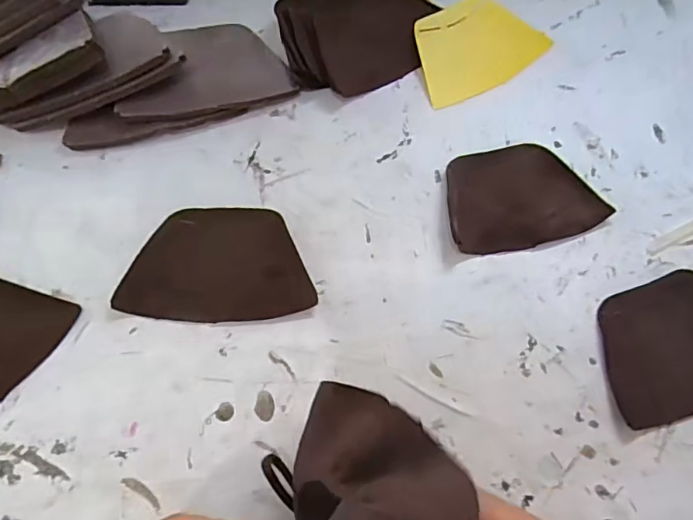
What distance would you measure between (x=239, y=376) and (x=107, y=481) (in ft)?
0.26

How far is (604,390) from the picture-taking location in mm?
286

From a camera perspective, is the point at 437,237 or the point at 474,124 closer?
the point at 437,237

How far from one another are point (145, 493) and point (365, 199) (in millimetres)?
205

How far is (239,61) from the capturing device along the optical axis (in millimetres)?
381

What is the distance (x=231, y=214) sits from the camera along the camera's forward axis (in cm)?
32.9

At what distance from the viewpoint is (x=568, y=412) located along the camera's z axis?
28.3 cm

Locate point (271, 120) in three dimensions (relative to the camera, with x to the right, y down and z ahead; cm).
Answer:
(-5.2, -9.7, 36.8)

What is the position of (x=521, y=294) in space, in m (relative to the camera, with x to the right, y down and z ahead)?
(0.103, 0.020, 0.313)

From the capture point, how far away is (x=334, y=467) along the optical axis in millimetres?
221

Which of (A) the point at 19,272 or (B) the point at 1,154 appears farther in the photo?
(B) the point at 1,154

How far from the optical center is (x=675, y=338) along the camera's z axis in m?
0.30

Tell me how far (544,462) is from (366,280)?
135mm

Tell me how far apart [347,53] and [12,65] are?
217 mm

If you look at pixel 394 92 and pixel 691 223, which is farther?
pixel 394 92

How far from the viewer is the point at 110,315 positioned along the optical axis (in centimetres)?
30.1

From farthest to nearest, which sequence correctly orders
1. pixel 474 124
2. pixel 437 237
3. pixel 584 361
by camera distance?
pixel 474 124
pixel 437 237
pixel 584 361

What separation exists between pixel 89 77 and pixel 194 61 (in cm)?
7.1

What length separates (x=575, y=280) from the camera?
31.8 centimetres

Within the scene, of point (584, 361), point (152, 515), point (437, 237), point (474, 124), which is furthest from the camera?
point (474, 124)

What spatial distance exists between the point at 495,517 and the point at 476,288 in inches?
5.68

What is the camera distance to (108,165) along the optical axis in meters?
0.35

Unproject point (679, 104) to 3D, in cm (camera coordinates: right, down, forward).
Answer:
(24.1, -11.2, 38.0)
